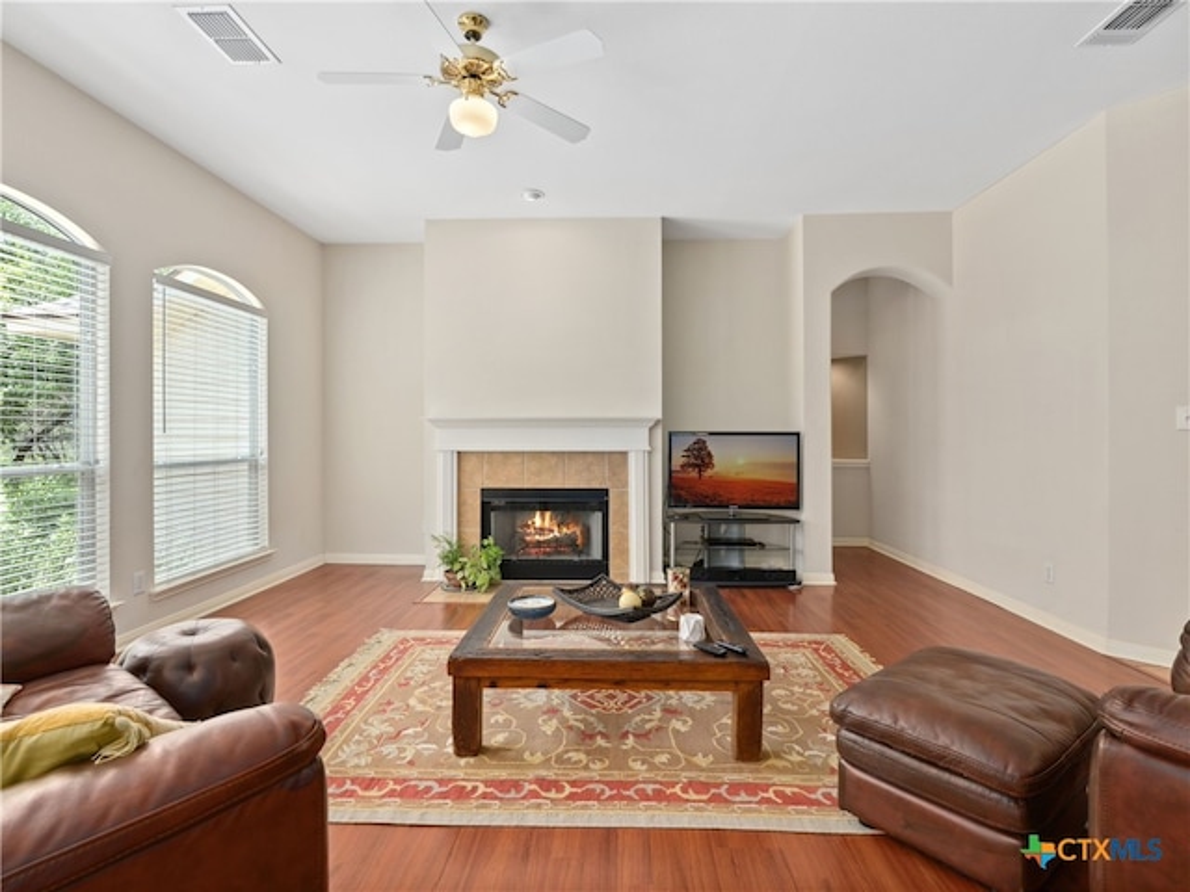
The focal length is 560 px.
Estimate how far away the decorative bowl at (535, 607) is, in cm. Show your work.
Opposite edges: (507, 607), (556, 607)
True span ~ 21.2 cm
Span in pixels = 556 - 507 = 49 px
Distance = focal length * true span / span in pixels = 560 * 21.2 / 49 = 242.3 cm
